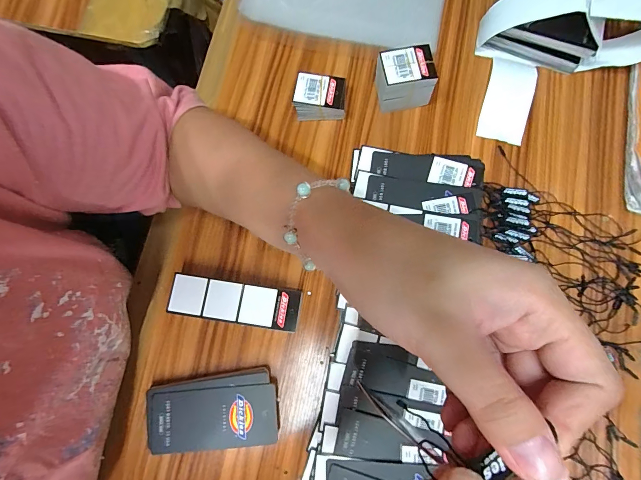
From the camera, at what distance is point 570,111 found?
0.372 meters

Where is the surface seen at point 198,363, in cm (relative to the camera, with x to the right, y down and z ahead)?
(-11.5, 11.6, 31.2)

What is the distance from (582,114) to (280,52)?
348mm

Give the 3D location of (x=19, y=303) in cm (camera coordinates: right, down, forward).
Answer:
(-16.9, 3.6, 18.6)

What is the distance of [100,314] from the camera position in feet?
0.754

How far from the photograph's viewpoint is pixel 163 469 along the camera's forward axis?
29.5cm

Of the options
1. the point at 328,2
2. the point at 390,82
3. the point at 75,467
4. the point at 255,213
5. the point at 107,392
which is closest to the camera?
the point at 255,213

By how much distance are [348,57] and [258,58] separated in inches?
4.07

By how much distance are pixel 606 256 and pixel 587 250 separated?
19 mm

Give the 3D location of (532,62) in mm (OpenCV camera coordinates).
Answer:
(241, -202, 376)

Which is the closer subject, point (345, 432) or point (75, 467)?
point (75, 467)

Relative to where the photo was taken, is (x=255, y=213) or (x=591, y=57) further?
(x=591, y=57)

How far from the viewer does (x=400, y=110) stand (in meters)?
0.365

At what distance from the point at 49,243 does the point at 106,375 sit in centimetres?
13.4

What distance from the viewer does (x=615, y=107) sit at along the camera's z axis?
36.8 centimetres

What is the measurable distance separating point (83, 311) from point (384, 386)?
0.239 metres

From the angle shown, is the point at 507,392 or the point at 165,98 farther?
the point at 165,98

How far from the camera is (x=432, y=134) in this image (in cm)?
36.8

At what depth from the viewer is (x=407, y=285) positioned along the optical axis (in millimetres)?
120

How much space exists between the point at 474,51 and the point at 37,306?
0.471m

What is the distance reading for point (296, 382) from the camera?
1.022 feet

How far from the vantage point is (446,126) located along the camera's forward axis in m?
0.368

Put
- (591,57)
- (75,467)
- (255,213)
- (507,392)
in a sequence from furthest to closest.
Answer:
(591,57)
(75,467)
(255,213)
(507,392)
